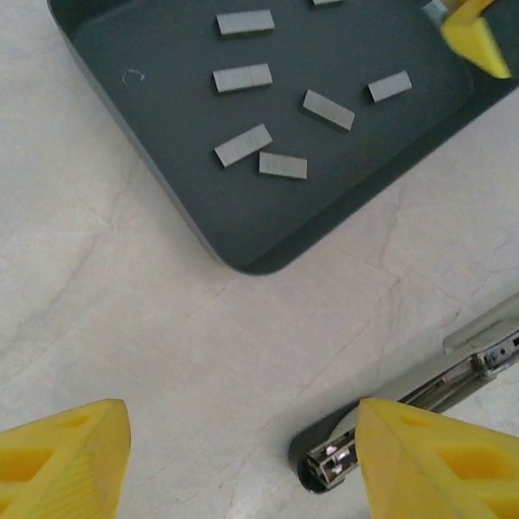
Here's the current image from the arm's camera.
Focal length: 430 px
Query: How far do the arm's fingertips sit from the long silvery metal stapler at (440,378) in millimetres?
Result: 218 millimeters.
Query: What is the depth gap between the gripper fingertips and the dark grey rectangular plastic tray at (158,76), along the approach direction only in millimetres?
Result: 202 millimeters.
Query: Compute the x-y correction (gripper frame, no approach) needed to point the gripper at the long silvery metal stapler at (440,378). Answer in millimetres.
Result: Right 127 millimeters, then down 111 millimeters.
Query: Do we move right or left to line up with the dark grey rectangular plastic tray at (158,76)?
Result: Left.
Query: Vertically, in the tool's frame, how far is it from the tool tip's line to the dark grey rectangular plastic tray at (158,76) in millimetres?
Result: Up 61 millimeters.
